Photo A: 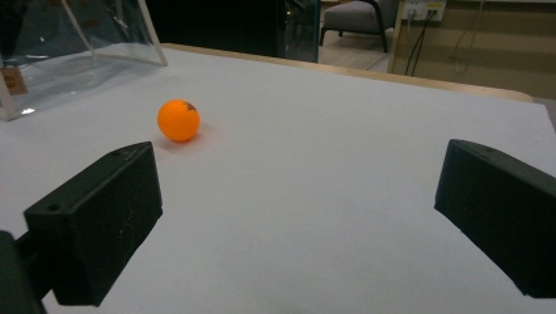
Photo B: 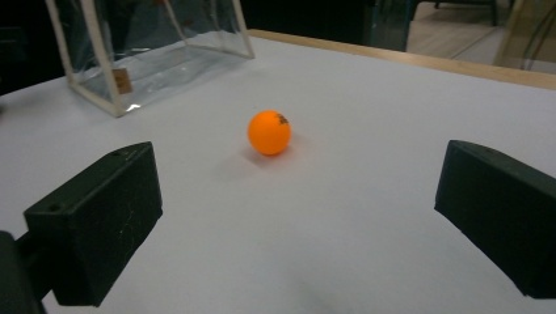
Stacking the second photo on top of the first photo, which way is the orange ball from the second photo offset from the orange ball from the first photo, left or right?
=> right
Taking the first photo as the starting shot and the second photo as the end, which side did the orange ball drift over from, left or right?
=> left
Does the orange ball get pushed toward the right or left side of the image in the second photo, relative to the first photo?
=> right
